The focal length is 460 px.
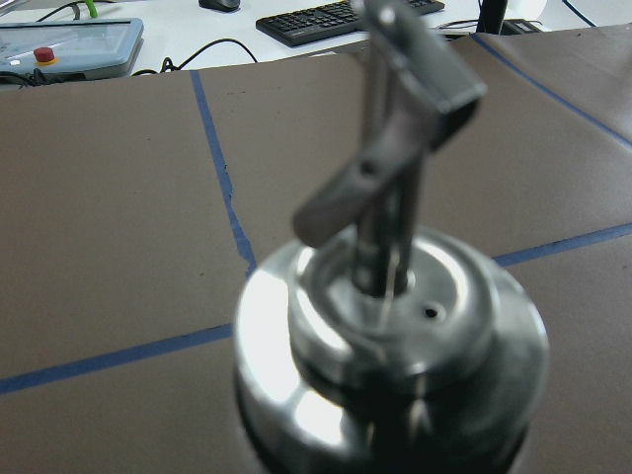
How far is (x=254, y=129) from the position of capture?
46.7cm

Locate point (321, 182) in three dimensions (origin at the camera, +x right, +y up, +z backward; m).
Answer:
(0.004, 0.047, -0.404)

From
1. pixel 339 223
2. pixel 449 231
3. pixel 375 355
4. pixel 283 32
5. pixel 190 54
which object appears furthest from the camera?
pixel 283 32

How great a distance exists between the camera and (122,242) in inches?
13.41

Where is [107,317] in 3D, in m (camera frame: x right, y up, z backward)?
(-0.134, -0.052, -0.290)

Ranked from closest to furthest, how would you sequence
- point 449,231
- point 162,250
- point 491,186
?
point 162,250 < point 449,231 < point 491,186

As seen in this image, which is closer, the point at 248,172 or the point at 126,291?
the point at 126,291

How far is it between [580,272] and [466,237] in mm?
82

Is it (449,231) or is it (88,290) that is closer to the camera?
(88,290)

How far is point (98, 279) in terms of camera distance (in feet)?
1.027

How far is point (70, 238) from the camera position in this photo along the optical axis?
0.343 metres

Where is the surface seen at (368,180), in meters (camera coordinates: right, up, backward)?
(0.018, 0.019, -0.155)

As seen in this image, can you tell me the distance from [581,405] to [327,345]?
0.506ft

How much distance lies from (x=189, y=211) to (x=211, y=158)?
0.078 metres

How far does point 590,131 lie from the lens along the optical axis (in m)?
0.479

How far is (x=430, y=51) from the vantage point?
133 mm

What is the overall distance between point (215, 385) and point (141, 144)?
27.6 cm

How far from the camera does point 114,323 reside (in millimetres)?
287

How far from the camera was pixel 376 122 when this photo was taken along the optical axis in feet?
0.491

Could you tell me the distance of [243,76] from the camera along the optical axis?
0.561 meters

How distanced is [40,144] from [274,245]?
26.9 cm

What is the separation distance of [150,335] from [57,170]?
21.6 cm
